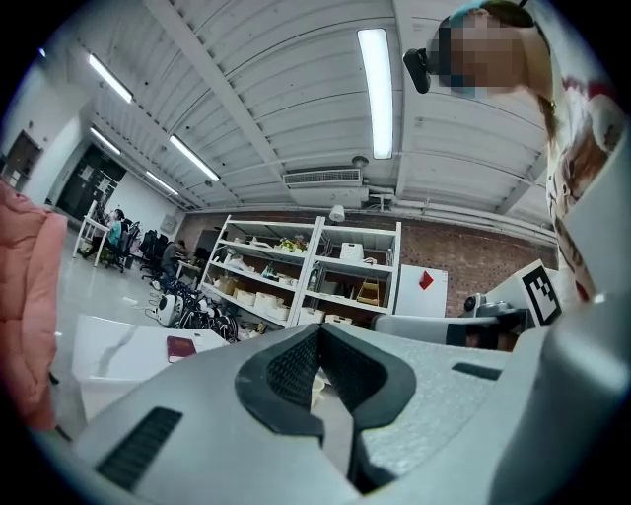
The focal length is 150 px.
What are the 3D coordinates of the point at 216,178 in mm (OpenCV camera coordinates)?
(-1982, -1446, 2430)

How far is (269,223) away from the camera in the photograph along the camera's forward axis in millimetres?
2294

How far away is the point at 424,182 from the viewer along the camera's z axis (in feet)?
6.164

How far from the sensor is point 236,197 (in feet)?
12.231

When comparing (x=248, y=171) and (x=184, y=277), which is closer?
(x=248, y=171)

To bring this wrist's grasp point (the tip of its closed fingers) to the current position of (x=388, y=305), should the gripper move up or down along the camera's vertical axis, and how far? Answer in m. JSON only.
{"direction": "down", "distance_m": 0.488}

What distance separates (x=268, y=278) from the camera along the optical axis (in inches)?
77.36

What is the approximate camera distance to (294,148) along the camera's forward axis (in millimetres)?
1983

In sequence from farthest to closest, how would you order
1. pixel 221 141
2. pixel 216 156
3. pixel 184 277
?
pixel 184 277 > pixel 216 156 > pixel 221 141

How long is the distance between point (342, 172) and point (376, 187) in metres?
0.579

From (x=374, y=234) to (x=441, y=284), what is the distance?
0.946 m

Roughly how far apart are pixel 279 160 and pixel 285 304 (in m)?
2.329

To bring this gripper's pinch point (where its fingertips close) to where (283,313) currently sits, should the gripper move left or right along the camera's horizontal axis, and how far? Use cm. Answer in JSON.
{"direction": "left", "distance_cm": 40.4}

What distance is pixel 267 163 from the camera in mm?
2129

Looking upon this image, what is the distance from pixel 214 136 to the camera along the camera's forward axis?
73.84 inches

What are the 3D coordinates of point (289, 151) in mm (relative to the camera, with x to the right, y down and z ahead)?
(-433, -1565, 2052)

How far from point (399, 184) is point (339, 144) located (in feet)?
3.367

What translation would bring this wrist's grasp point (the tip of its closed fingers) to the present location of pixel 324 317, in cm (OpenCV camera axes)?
(8.2, 70.7, 151.9)

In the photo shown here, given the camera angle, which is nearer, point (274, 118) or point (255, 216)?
point (274, 118)

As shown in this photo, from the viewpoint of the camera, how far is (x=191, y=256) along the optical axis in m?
3.309

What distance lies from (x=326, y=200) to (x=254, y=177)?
1.634 meters

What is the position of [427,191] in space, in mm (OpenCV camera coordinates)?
(1797, -971, 2004)

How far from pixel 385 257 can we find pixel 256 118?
8.926 ft

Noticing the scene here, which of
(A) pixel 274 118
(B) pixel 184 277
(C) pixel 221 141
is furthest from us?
(B) pixel 184 277

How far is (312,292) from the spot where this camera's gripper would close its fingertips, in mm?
1606

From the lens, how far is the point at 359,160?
1.511 metres

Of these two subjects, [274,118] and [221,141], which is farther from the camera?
[221,141]
